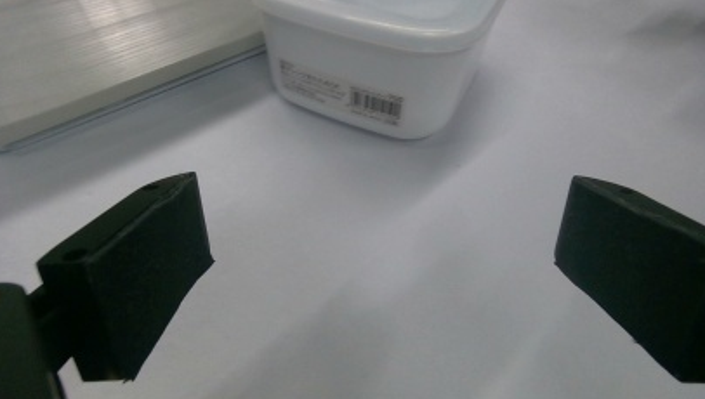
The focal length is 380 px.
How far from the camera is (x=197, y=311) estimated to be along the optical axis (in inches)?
5.47

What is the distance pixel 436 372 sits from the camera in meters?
0.13

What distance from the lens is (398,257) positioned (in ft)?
0.51

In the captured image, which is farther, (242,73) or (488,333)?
(242,73)

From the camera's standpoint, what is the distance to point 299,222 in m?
0.17

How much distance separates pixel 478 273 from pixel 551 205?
56 mm

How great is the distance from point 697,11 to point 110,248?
0.44 m

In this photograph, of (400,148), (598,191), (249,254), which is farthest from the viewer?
(400,148)

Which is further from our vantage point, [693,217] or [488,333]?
[693,217]

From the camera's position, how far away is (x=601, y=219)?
81 millimetres

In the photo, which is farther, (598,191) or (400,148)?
(400,148)

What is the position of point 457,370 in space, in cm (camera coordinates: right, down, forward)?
(3.6, 5.9, 12.8)

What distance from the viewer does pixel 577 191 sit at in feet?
0.29

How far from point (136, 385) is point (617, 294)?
5.51 inches

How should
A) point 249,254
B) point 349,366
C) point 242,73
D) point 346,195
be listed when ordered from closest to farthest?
point 349,366 → point 249,254 → point 346,195 → point 242,73

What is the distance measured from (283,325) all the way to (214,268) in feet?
0.12

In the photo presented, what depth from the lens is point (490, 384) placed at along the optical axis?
12.6cm

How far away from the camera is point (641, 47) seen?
0.890 feet

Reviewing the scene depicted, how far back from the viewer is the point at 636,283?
2.86 inches

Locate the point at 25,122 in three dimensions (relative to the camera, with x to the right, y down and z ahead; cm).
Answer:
(-15.6, -3.7, 17.9)

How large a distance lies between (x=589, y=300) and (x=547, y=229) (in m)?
0.03

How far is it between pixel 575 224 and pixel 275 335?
0.334ft

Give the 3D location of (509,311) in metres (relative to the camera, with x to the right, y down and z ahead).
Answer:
(0.060, 0.043, 0.142)
